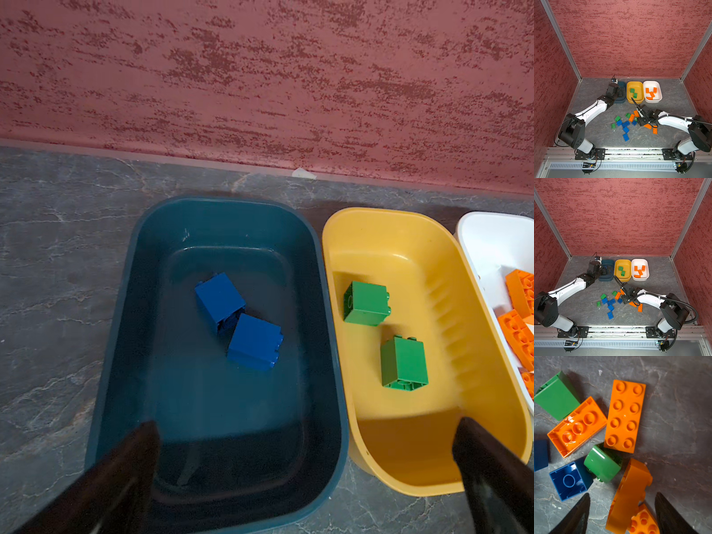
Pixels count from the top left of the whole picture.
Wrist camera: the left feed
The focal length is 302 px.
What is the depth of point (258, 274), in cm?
32.9
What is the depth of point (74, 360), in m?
0.254
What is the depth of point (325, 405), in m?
0.244
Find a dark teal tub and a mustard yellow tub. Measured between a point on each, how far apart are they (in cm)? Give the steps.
Dark teal tub: pixel (215, 208), depth: about 29.6 cm
Mustard yellow tub: pixel (391, 215), depth: about 34.2 cm
Offset across the image: about 18.6 cm
Depth offset = 34.2 - 29.6 = 4.6 cm
Distance = sqrt(offset across the image^2 + depth offset^2) = sqrt(18.6^2 + 4.6^2) = 19.2 cm
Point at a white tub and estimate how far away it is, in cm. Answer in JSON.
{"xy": [517, 243], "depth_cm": 41.8}
